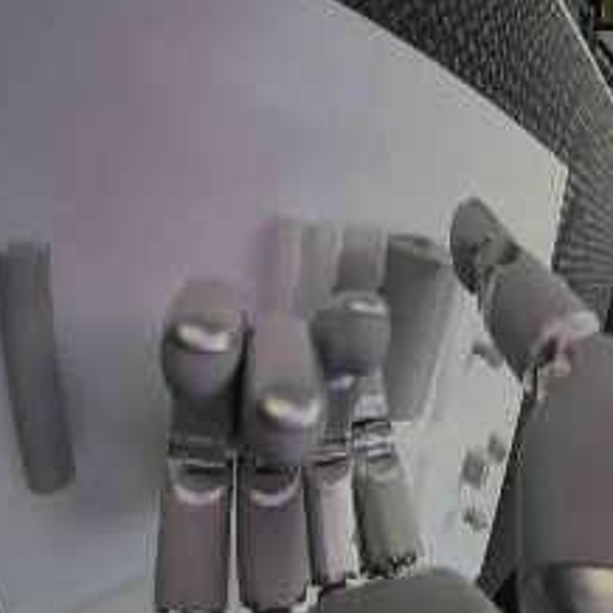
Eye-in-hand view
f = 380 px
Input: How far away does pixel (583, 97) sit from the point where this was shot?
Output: Pixel (583, 97) sits about 26.8 centimeters away.
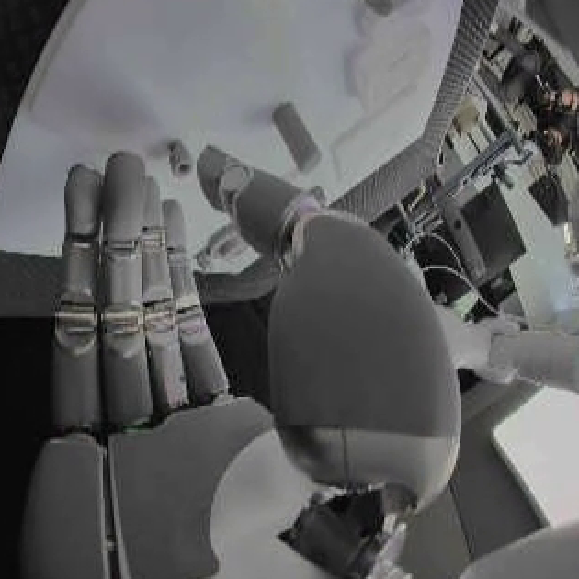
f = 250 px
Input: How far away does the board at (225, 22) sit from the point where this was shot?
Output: The board at (225, 22) sits about 8.4 centimeters away.
